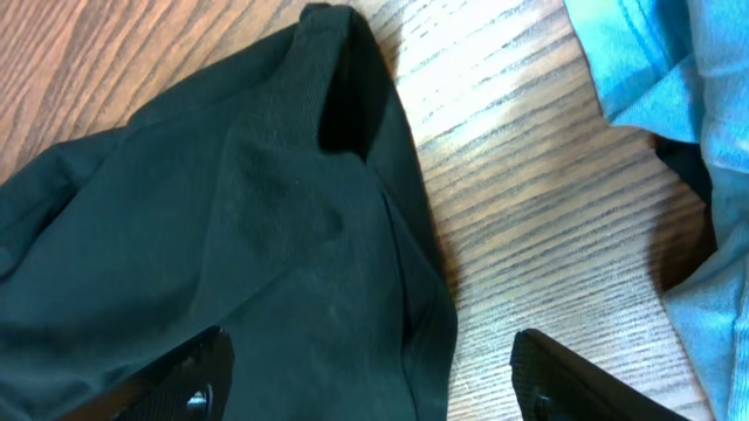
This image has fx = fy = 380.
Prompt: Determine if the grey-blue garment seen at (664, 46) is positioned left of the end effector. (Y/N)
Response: N

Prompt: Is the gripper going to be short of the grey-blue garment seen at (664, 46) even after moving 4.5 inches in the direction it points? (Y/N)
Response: N

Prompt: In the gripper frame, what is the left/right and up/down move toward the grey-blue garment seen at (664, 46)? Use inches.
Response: Right: 3.4 inches; up: 2.7 inches

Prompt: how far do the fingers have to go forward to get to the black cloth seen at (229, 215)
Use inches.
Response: About 3.2 inches

